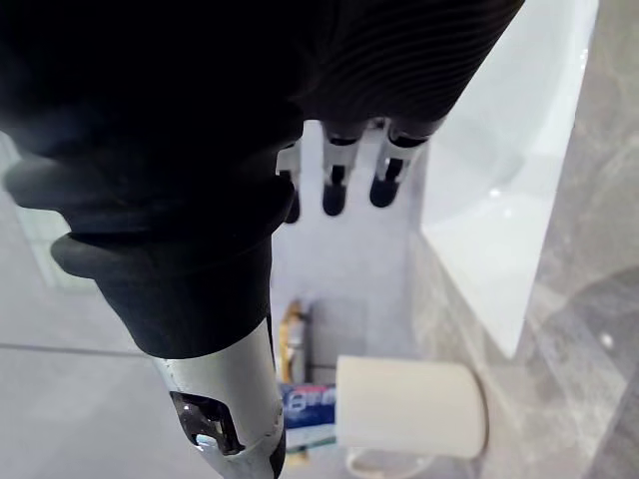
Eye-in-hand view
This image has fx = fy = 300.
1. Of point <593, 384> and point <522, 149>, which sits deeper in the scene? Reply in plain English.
Farther: point <522, 149>
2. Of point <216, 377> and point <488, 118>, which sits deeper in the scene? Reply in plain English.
Farther: point <488, 118>
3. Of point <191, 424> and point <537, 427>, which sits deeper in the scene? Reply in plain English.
Farther: point <537, 427>
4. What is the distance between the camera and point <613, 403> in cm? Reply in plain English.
It's roughly 13.3 centimetres from the lens.
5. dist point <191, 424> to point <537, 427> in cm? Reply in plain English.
My estimate is 22.5 centimetres.
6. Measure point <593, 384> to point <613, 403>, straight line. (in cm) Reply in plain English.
That's roughly 1.3 centimetres.
